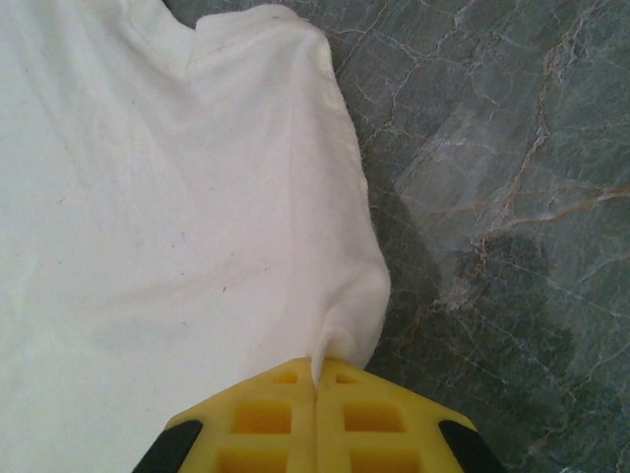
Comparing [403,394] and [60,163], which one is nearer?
[403,394]

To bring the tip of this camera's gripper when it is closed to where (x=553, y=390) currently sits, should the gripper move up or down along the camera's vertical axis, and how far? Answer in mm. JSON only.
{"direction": "down", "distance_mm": 18}

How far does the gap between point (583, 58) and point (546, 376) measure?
0.362 feet

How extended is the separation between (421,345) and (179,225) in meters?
0.133

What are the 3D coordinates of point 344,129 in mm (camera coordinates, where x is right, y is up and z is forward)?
(11, 44, 164)

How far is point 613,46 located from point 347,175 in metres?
0.100

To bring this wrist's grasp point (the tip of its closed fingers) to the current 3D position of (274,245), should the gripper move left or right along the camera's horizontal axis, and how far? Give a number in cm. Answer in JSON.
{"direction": "left", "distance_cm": 2.1}

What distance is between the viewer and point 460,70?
0.489 feet

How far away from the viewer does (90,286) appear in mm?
225

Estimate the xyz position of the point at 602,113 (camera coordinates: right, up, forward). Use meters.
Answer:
(0.096, 0.040, 0.129)

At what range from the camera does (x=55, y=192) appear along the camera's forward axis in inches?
9.67

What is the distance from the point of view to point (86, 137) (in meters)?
0.235

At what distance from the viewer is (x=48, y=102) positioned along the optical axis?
0.836ft

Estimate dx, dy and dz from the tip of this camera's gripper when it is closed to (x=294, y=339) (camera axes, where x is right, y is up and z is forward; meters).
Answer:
(-0.011, -0.009, 0.068)

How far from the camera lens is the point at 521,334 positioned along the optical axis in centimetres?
13.4

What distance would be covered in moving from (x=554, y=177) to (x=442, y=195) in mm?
38

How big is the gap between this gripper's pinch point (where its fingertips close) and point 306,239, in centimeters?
6.5

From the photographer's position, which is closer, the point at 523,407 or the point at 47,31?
the point at 523,407

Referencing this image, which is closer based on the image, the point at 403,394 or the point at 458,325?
the point at 403,394

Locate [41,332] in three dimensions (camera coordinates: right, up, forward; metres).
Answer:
(-0.175, -0.063, 0.241)

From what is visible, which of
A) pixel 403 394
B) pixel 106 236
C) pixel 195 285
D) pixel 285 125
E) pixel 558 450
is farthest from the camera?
pixel 106 236

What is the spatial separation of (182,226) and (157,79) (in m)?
0.084

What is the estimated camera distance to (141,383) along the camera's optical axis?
0.678 feet

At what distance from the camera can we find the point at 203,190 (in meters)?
0.195

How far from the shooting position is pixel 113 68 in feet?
0.739

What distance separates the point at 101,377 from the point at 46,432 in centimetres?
5.8

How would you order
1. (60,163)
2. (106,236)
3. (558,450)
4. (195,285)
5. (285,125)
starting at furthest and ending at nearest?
(60,163) > (106,236) > (195,285) > (285,125) > (558,450)
